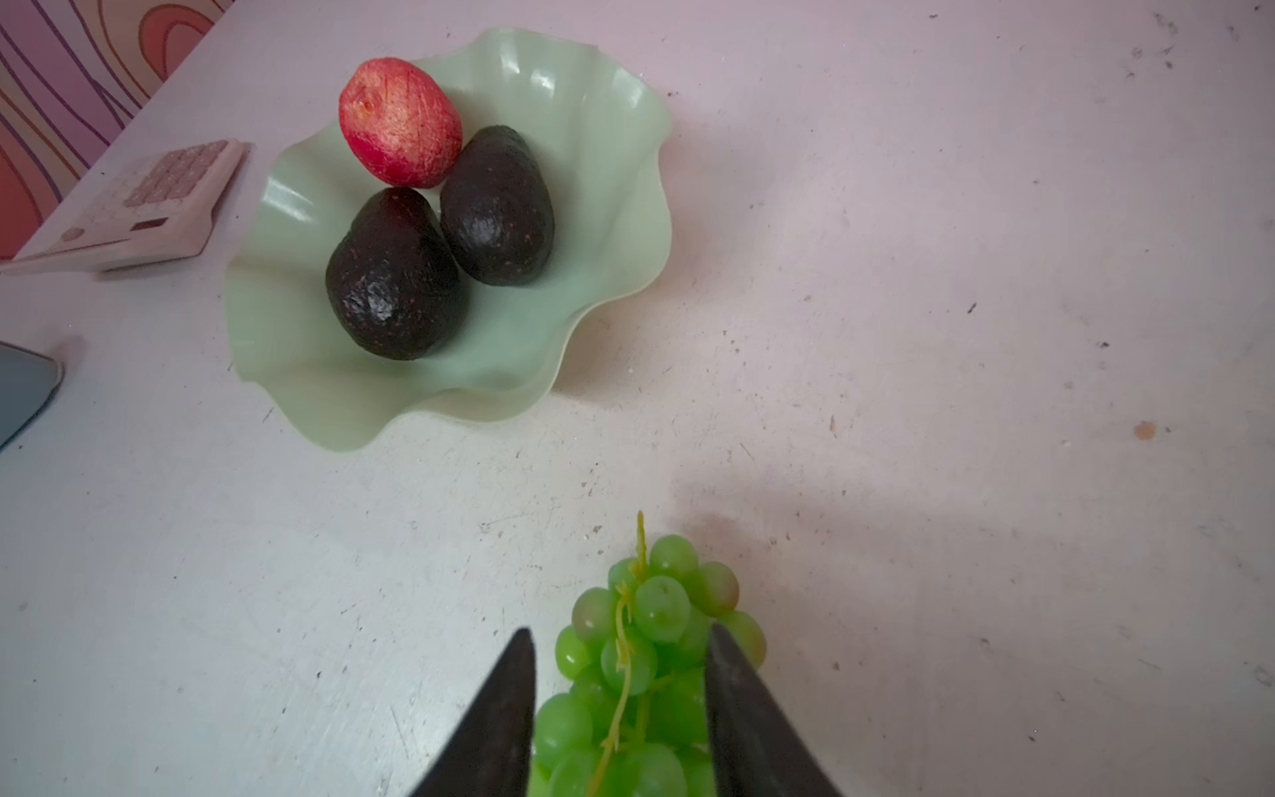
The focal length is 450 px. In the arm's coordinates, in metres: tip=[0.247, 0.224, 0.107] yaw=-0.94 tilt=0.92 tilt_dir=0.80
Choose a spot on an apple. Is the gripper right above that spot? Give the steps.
Apple: pixel (400, 123)
Where the gripper would land: (663, 634)
Offset right in the image ~ -0.116 m
Offset up in the image ~ 0.224 m
Image right, in the arm's axes = (cos(yaw), sin(yaw)) = (cos(-0.94), sin(-0.94)) = (0.590, -0.808)
Image up, in the arm's axes = (-sin(yaw), cos(yaw)) = (0.808, 0.590)
Move = offset right * image right + offset up * image up = -0.116 * (0.590, -0.808) + 0.224 * (0.808, 0.590) = (0.113, 0.226) m
Goal = tip + move = (0.247, 0.224) + (0.113, 0.226) = (0.360, 0.450) m
Length of the move = sqrt(0.113**2 + 0.226**2) = 0.253 m
Lined up (within 0.02 m)? 0.253 >= 0.02, so no
